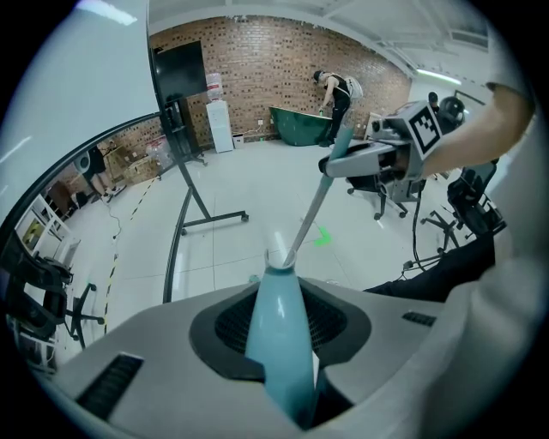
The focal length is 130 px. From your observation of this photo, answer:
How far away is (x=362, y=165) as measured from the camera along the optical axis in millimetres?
142

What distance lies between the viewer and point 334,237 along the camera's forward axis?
2.981 ft

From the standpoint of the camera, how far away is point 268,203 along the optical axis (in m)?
1.142

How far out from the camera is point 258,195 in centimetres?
121.1

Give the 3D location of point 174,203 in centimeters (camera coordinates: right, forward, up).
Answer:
(-107.1, 116.4, 13.4)

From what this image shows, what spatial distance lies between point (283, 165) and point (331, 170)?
1.591 meters

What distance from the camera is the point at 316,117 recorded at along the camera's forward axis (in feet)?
5.872

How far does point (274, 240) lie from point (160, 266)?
2.861ft

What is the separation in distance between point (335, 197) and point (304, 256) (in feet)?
2.383

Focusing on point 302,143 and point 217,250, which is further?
point 302,143

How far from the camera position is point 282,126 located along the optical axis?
1.887 metres

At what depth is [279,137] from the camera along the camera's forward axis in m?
2.383

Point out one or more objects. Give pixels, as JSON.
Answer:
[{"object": "pale-teal dustpan handle", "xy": [276, 344]}]

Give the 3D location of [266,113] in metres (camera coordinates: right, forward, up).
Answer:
(-0.167, 1.985, 1.875)

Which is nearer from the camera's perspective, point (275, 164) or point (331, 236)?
point (331, 236)

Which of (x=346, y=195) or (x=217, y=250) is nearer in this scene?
(x=217, y=250)

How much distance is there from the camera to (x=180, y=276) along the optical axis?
2.266ft

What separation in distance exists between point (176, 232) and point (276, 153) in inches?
72.57
